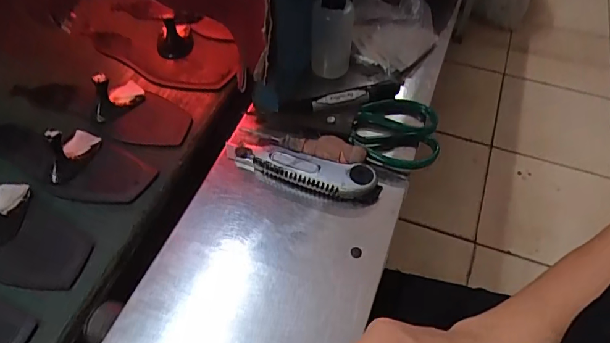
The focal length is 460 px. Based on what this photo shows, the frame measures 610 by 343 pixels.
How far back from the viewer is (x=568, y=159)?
1.664m

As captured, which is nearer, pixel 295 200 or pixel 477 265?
pixel 295 200

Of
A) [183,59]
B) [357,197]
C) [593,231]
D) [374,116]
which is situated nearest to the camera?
[357,197]

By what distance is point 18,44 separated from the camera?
21.57 inches

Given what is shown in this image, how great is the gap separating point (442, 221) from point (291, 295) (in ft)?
3.731

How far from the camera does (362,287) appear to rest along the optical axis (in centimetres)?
41.1

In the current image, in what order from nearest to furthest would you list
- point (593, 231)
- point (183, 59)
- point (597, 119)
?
point (183, 59) < point (593, 231) < point (597, 119)

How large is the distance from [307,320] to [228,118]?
260mm

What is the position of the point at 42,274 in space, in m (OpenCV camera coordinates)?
(-0.245, 0.096, 0.427)

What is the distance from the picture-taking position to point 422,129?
516mm

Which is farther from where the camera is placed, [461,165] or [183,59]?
[461,165]

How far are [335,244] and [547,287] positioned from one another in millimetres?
183

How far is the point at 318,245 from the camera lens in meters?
0.437

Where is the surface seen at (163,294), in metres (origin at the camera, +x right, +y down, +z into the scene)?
(-0.125, 0.108, 0.401)

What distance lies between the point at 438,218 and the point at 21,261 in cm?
122.4

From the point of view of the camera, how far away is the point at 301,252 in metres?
0.431

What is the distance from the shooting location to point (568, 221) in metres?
1.364

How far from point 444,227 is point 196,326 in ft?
3.905

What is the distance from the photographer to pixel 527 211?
140.5 cm

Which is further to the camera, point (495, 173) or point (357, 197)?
point (495, 173)

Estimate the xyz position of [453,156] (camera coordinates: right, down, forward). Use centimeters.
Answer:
(48.2, -4.9, 148.2)

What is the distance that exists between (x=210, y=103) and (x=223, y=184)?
0.137 m

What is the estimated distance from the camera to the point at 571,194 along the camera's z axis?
4.667 feet
